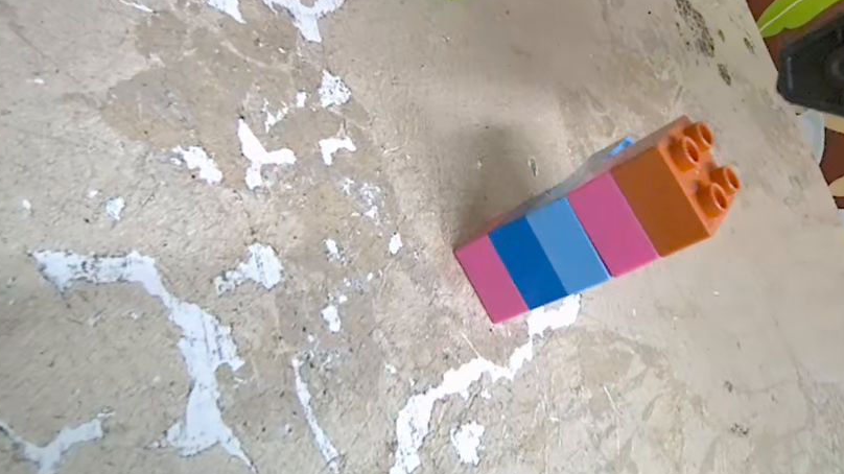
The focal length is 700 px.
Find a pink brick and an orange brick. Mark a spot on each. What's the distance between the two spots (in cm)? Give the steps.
Pink brick: pixel (601, 204), depth: about 23.2 cm
Orange brick: pixel (677, 187), depth: about 21.7 cm
Difference in the image plane: about 2.2 cm
Depth difference = 23.2 - 21.7 = 1.5 cm
Straight-line distance = sqrt(difference in the image plane^2 + depth difference^2) = sqrt(2.2^2 + 1.5^2) = 2.7 cm
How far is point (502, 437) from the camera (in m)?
0.255
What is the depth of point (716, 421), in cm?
35.8
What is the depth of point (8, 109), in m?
0.183
